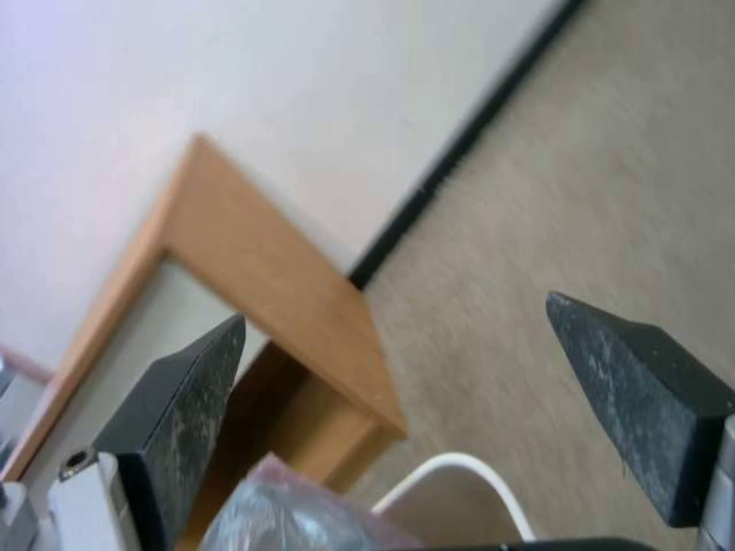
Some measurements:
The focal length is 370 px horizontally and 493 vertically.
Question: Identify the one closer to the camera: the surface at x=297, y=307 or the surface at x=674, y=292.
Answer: surface at x=674, y=292

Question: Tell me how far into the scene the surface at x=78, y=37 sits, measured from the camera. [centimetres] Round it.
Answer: 58

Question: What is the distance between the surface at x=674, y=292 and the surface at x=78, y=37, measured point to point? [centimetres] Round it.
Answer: 88

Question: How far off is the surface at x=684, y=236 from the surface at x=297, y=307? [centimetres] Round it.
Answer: 52

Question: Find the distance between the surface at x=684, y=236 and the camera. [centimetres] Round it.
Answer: 46

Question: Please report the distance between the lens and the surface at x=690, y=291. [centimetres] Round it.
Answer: 43

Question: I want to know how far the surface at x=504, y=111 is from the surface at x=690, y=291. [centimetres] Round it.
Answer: 47

